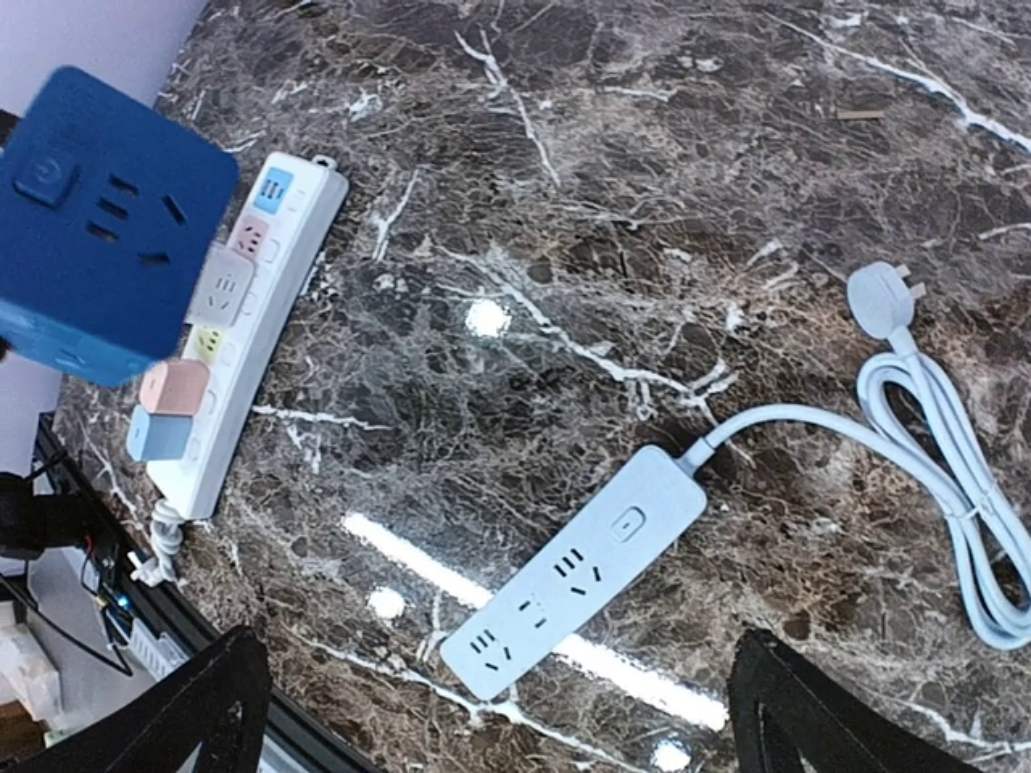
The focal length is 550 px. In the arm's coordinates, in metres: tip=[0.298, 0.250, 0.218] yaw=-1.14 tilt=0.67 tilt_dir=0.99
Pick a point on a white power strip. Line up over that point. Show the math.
White power strip: at (650, 503)
Where the gripper would land: (645, 531)
Error right in the image ≈ 0.002 m
Error up in the image ≈ 0.014 m
Image right, in the arm's axes = (cos(yaw), sin(yaw)) = (cos(-1.14), sin(-1.14)) = (0.418, -0.909)
Image up, in the arm's axes = (-sin(yaw), cos(yaw)) = (0.909, 0.418)
Move = error right × image right + error up × image up = 0.002 × (0.418, -0.909) + 0.014 × (0.909, 0.418) = (0.014, 0.004) m
Goal = tip + move = (0.298, 0.250) + (0.014, 0.004) = (0.312, 0.254) m
Distance to move = √(0.014² + 0.004²) = 0.015 m
Lined up to begin with (within 0.02 m)? 0.015 < 0.02, so yes
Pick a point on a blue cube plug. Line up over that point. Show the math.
Blue cube plug: at (116, 194)
Where the gripper would land: (645, 531)
Error right in the image ≈ -0.080 m
Error up in the image ≈ 0.097 m
Image right, in the arm's axes = (cos(yaw), sin(yaw)) = (cos(-1.14), sin(-1.14)) = (0.418, -0.909)
Image up, in the arm's axes = (-sin(yaw), cos(yaw)) = (0.909, 0.418)
Move = error right × image right + error up × image up = -0.080 × (0.418, -0.909) + 0.097 × (0.909, 0.418) = (0.055, 0.113) m
Goal = tip + move = (0.298, 0.250) + (0.055, 0.113) = (0.353, 0.363) m
Distance to move = √(0.055² + 0.113²) = 0.126 m
Lined up to begin with (within 0.02 m)? 0.126 ≥ 0.02, so no
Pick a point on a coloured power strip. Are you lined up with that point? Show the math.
Coloured power strip: at (298, 194)
Where the gripper would land: (645, 531)
Error right in the image ≈ -0.233 m
Error up in the image ≈ 0.223 m
Image right, in the arm's axes = (cos(yaw), sin(yaw)) = (cos(-1.14), sin(-1.14)) = (0.418, -0.909)
Image up, in the arm's axes = (-sin(yaw), cos(yaw)) = (0.909, 0.418)
Move = error right × image right + error up × image up = -0.233 × (0.418, -0.909) + 0.223 × (0.909, 0.418) = (0.105, 0.305) m
Goal = tip + move = (0.298, 0.250) + (0.105, 0.305) = (0.403, 0.555) m
Distance to move = √(0.105² + 0.305²) = 0.323 m
Lined up (within 0.02 m)? 0.323 ≥ 0.02, so no
